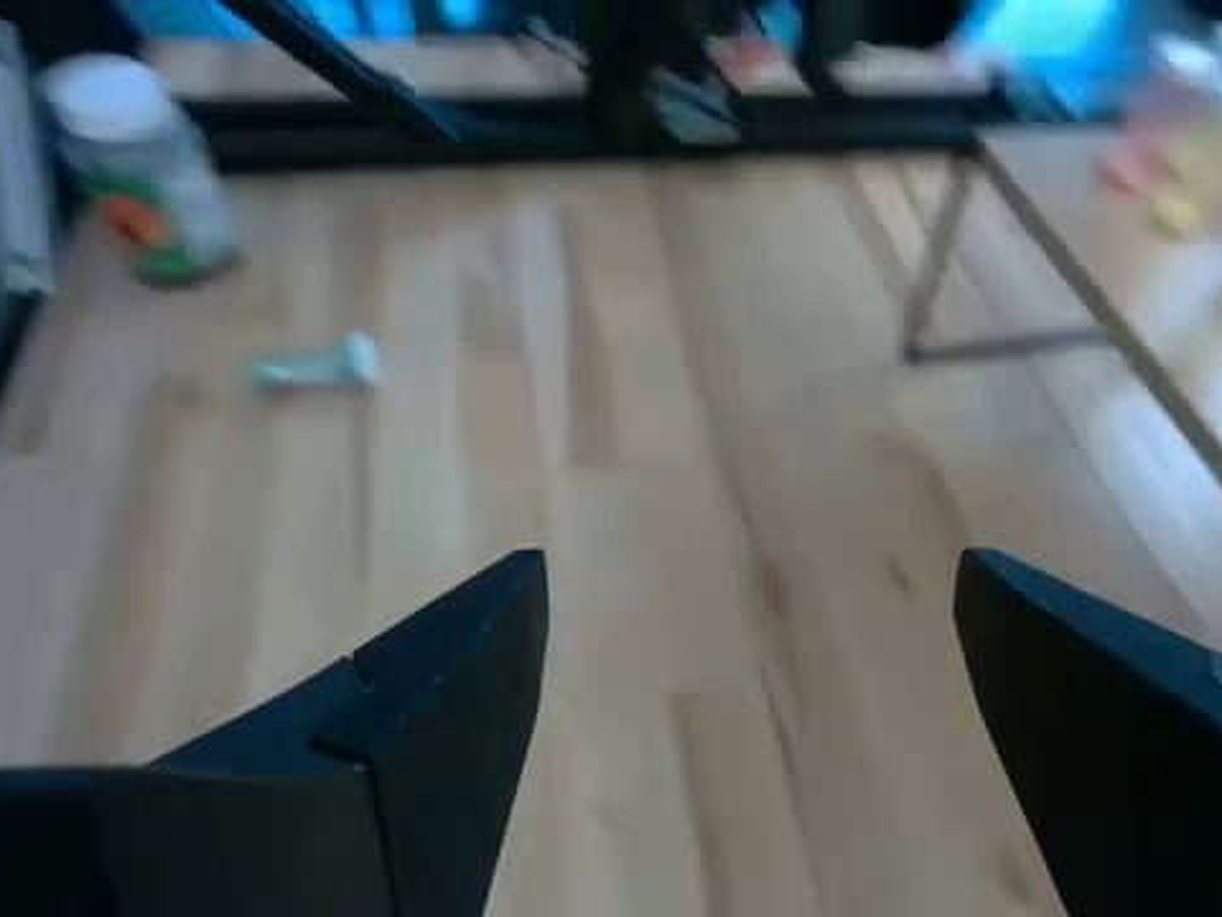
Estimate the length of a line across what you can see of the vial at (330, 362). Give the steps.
True size ≈ 6.9 cm
Edges: (254, 369), (379, 359)
Apparent size = √((379 - 254)² + (369 - 359)²) = 125 px
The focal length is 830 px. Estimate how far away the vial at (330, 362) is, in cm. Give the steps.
Depth = focal length · true size / apparent size = 830 · 6.9 / 125 = 45.8 cm
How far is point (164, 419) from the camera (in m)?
0.433
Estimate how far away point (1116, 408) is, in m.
0.509
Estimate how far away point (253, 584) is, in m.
0.380
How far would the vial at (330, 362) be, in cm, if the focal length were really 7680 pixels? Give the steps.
Depth = focal length · true size / apparent size = 7680 · 6.9 / 125 = 423.9 cm
